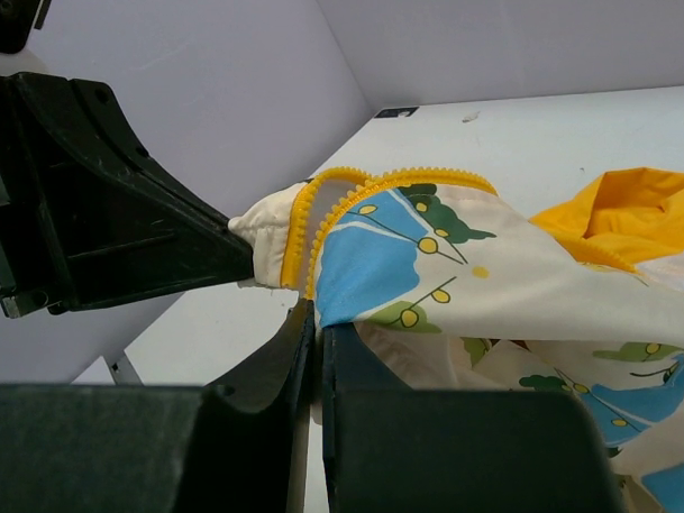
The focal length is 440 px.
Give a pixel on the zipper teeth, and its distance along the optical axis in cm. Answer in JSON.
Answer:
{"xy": [298, 232], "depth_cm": 17.4}

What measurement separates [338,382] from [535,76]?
719 millimetres

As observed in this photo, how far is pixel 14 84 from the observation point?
174 millimetres

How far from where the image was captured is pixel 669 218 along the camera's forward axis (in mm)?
348

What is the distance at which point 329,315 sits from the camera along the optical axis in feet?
0.393

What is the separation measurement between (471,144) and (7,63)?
1.979 ft

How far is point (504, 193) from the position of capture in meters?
0.550

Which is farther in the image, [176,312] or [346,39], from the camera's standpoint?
[346,39]

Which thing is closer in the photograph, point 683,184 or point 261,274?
point 261,274

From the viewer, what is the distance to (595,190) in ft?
1.336

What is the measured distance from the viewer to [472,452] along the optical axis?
31 millimetres

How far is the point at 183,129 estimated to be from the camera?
768 mm

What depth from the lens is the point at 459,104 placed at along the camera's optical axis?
79.7 centimetres

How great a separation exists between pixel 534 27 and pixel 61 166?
0.644m

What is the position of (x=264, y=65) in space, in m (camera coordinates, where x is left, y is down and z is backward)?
(0.147, -0.361, -0.832)

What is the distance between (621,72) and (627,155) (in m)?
0.159

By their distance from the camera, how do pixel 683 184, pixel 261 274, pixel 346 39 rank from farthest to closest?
pixel 346 39 > pixel 683 184 > pixel 261 274

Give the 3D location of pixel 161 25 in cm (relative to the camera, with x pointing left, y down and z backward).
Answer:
(29.5, -37.7, -71.6)
